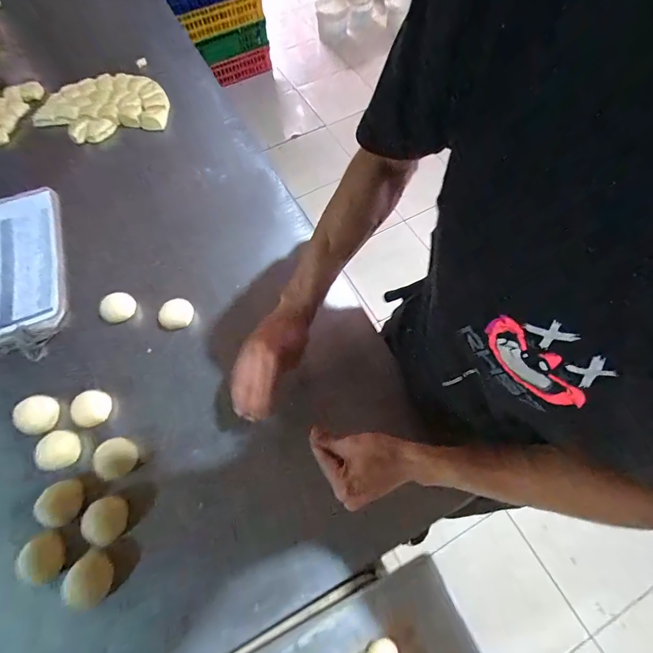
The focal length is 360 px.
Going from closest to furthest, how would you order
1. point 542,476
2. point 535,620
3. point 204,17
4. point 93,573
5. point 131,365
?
point 542,476 → point 93,573 → point 131,365 → point 535,620 → point 204,17

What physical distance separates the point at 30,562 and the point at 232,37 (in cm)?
267.7

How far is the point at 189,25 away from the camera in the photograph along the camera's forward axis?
1.948 metres

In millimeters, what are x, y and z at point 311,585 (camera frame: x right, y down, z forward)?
(-19, 327, 449)

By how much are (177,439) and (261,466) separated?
5.39 inches

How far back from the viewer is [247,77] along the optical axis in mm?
2350

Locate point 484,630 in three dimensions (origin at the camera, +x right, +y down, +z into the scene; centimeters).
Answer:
(48.3, 93.0, 108.8)

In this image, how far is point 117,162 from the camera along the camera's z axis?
864 millimetres

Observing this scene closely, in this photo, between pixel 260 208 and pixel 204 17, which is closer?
pixel 260 208

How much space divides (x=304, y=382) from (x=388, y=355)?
0.137 m

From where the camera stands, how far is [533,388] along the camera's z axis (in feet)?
0.846

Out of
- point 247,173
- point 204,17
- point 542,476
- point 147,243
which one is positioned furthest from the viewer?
point 204,17

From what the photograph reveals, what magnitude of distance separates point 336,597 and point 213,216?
0.661 meters

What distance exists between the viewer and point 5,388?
57.6 cm

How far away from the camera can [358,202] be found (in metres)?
0.430

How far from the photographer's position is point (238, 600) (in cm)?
44.1

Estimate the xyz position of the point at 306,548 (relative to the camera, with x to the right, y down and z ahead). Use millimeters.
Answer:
(-26, 289, 464)

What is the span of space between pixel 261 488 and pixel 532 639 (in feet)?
3.922

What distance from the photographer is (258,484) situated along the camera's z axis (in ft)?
1.629

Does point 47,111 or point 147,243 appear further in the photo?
point 47,111

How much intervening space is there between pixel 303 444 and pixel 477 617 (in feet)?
3.504

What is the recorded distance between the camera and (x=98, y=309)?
61.2cm

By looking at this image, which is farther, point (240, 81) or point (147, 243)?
point (240, 81)
